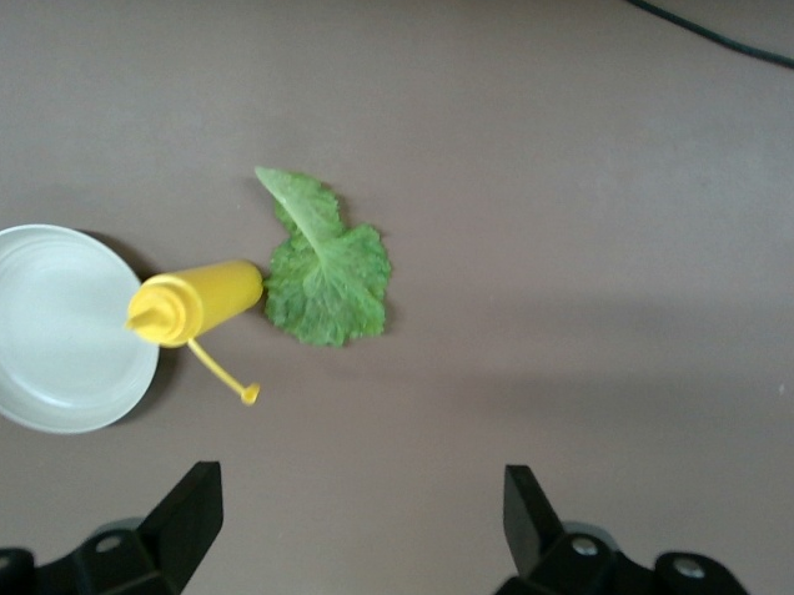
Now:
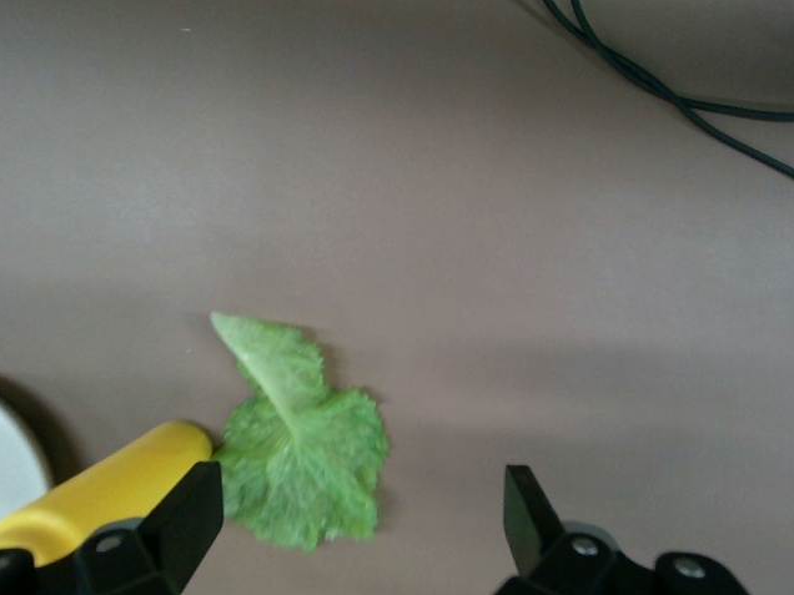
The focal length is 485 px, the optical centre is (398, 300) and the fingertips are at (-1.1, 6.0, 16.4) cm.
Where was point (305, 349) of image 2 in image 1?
[324, 194]
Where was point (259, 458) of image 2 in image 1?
[297, 278]
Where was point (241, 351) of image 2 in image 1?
[278, 194]
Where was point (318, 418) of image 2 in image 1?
[338, 245]
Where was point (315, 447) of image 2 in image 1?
[337, 268]
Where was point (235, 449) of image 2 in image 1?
[279, 275]
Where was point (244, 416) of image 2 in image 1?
[283, 252]
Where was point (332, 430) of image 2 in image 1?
[349, 257]
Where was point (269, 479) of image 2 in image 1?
[305, 293]
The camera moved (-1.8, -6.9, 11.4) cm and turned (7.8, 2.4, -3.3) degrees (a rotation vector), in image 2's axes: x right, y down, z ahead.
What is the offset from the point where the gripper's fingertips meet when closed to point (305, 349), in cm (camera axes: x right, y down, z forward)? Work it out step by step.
In image 1: (324, 194)
Lens distortion: small
With the camera's turn undone = (324, 194) rotated by (-7.8, -2.4, 3.3) degrees = (309, 256)
Disparity in y = 256 − 349 = -93 px
Pixels from centre = 256 − 300 = -44 px
Depth = (focal length × move down − pixels from centre × move ahead) / disparity = (485 × (-6.9) − (-44) × 11.4) / (-93) = (-3346.5 − (-501.6)) / (-93) = -2844.9 / (-93) = 30.6 cm
Right of the camera = (x − centre x) × depth / focal length = (305 − 398) × 30.6 / 485 = -5.9 cm
Down from the camera = (y − centre y) × depth / focal length = (349 − 300) × 30.6 / 485 = 3.1 cm
Offset = (right, down, depth) − fingertips = (-5.9, 3.1, 30.6) − (-1.1, 6.0, 16.4) = (-4.8, -2.9, 14.2) cm
Would closing now pinch that exact spot? no
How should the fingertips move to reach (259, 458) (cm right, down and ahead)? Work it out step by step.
In image 1: (297, 278)
Lens distortion: small
With the camera's turn undone = (297, 278) rotated by (-7.8, -2.4, 3.3) degrees = (275, 338)
Disparity in y = 338 − 458 = -120 px
Pixels from centre = 338 − 300 = 38 px
Depth = (focal length × move down − pixels from centre × move ahead) / disparity = (485 × (-6.9) − 38 × 11.4) / (-120) = (-3346.5 − 433.2) / (-120) = -3779.7 / (-120) = 31.5 cm
Right of the camera ≈ -9.1 cm
Down from the camera ≈ 10.4 cm
Offset = (right, down, depth) − fingertips = (-9.1, 10.4, 31.5) − (-1.1, 6.0, 16.4) = (-8.0, 4.4, 15.1) cm
Would closing now pinch that exact spot? no
